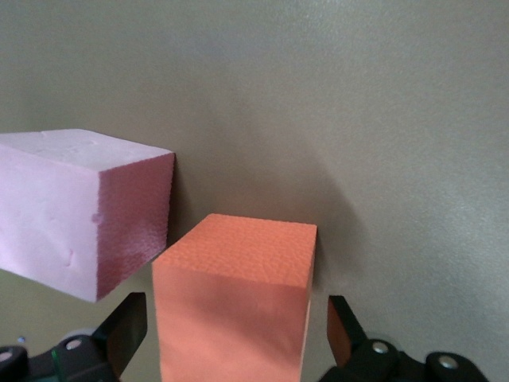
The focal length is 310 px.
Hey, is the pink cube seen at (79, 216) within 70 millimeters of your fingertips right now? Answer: Nope.
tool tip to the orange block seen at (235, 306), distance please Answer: 5.7 centimeters.
